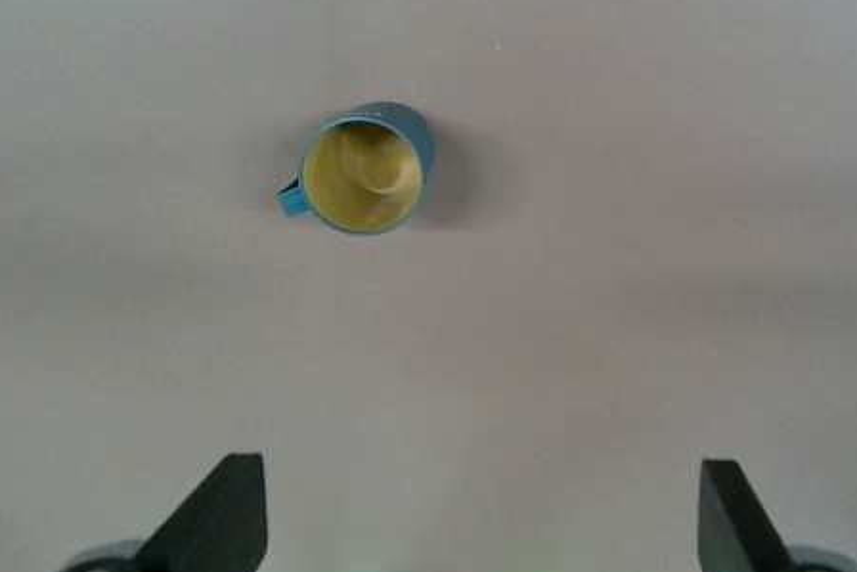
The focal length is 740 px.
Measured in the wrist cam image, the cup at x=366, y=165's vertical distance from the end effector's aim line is 42 millimeters up.
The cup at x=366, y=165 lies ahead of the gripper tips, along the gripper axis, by 430 millimeters.
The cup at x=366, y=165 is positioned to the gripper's left.
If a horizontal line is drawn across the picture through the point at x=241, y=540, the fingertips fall above it.
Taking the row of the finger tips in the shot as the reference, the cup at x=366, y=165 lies above it.
